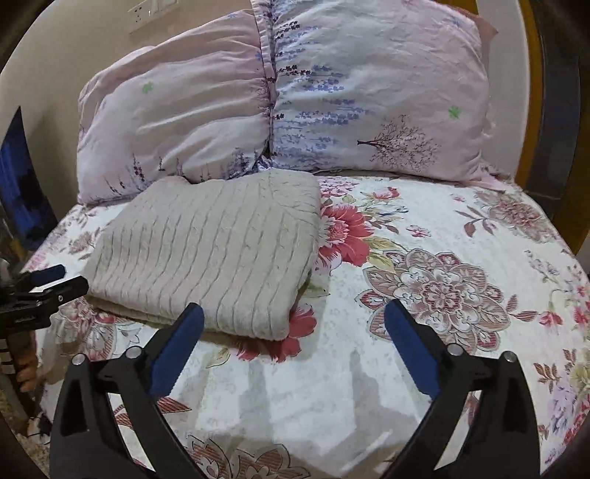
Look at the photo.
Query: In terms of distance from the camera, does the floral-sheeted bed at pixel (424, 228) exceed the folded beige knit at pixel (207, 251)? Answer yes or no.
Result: yes
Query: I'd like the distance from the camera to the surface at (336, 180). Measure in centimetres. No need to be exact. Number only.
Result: 35
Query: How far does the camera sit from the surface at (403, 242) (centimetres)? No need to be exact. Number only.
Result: 23
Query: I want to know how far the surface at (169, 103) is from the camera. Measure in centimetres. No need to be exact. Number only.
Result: 28
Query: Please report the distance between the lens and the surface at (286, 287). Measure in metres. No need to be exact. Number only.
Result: 0.14
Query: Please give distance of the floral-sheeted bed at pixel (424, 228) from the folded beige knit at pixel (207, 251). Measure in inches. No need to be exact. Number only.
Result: 9
